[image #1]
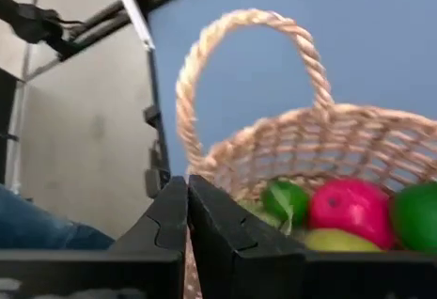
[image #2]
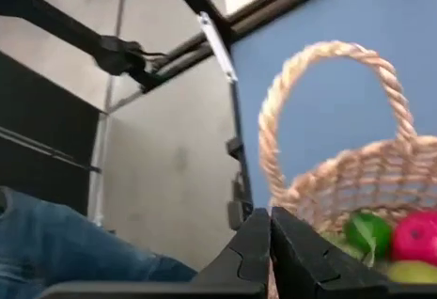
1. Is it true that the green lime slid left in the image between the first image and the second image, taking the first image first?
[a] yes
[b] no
[b] no
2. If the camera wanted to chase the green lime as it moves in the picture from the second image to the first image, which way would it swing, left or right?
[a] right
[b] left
[b] left
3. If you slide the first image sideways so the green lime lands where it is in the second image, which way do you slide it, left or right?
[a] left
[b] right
[b] right
